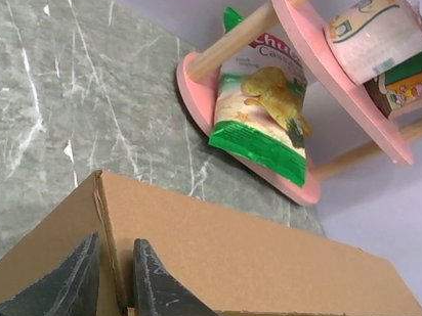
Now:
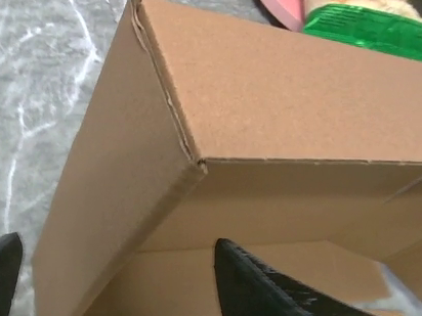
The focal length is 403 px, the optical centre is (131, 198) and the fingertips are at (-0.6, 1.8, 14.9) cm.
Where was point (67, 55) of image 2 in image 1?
[16, 121]
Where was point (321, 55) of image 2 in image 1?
[210, 221]
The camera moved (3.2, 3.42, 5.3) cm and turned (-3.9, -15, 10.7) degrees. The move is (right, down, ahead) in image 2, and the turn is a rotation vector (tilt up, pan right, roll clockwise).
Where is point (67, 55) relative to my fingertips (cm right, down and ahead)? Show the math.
Same point in image 1: (16, 121)
Lens distortion: small
Corrected for the turn = (16, 121) rotated by (3.9, 15, -10.7) degrees = (109, 109)
Disparity in y = 109 - 55 = 54 px
Pixels from centre = 109 - 198 = -89 px
Depth = (focal length * move down - pixels from centre * move ahead) / disparity = (403 * 3.42 - (-89) * 5.3) / 54 = (1378.26 - (-471.7)) / 54 = 1849.96 / 54 = 34.3 cm
Right of the camera = (x - centre x) * depth / focal length = (67 - 131) * 34.3 / 403 = -5.4 cm
Down from the camera = (y - centre y) * depth / focal length = (55 - 198) * 34.3 / 403 = -12.2 cm
From the fingertips = (right, down, depth) - fingertips = (-5.4, -12.2, 34.3) - (-0.6, 1.8, 14.9) = (-4.8, -14.0, 19.4) cm
Between the fingers? no
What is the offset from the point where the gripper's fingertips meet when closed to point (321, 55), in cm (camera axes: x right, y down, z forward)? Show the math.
Same point in image 1: (210, 221)
Lens distortion: small
Corrected for the turn = (210, 221) rotated by (3.9, 15, -10.7) degrees = (328, 167)
Disparity in y = 167 - 55 = 112 px
Pixels from centre = 167 - 198 = -31 px
Depth = (focal length * move down - pixels from centre * move ahead) / disparity = (403 * 3.42 - (-31) * 5.3) / 112 = (1378.26 - (-164.3)) / 112 = 1542.56 / 112 = 13.8 cm
Right of the camera = (x - centre x) * depth / focal length = (321 - 131) * 13.8 / 403 = 6.5 cm
Down from the camera = (y - centre y) * depth / focal length = (55 - 198) * 13.8 / 403 = -4.9 cm
From the fingertips = (right, down, depth) - fingertips = (6.5, -4.9, 13.8) - (-0.6, 1.8, 14.9) = (7.1, -6.7, -1.1) cm
Between the fingers? no
